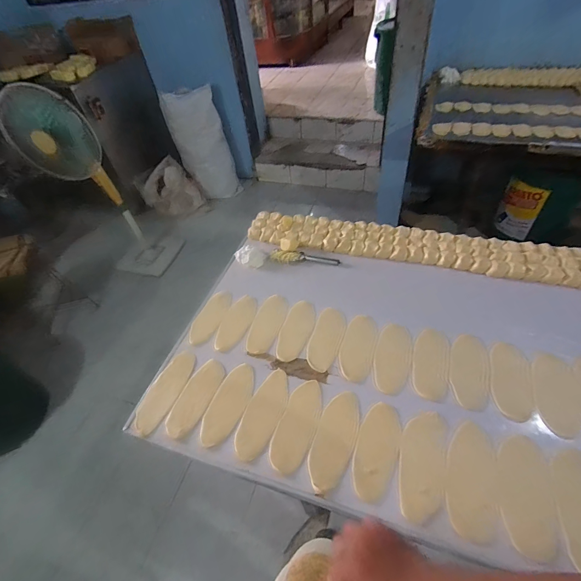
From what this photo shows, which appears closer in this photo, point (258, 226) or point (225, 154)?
point (258, 226)

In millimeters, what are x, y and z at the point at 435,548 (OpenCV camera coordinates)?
(230, 410, 513)

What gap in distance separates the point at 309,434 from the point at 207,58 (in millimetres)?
2567

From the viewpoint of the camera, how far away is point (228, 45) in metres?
2.15

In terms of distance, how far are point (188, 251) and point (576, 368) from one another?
2414 millimetres

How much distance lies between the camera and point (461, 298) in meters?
0.93

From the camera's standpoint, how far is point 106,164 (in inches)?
88.92

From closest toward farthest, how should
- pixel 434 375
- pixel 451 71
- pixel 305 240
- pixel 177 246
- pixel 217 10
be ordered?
pixel 434 375 < pixel 305 240 < pixel 451 71 < pixel 217 10 < pixel 177 246

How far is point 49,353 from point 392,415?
1884 millimetres

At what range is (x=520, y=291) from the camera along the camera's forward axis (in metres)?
0.87

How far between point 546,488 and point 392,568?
1.190 feet

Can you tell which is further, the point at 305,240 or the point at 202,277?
the point at 202,277

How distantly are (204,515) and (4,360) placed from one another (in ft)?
4.22

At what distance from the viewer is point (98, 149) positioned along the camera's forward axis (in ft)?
5.67

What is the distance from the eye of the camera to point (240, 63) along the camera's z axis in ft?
7.52

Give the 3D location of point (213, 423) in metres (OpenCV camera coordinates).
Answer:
(-0.164, 0.284, 0.686)

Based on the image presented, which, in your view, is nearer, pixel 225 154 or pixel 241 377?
pixel 241 377

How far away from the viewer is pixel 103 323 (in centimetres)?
201.7

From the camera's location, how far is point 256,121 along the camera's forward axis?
264.7cm

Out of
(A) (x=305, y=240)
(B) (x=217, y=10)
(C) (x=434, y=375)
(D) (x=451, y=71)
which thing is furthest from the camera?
(B) (x=217, y=10)

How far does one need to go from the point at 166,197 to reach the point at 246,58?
1.16 meters

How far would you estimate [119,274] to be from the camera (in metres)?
2.25

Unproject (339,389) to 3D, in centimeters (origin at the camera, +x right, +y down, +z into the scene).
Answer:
(10.7, 21.6, 70.2)
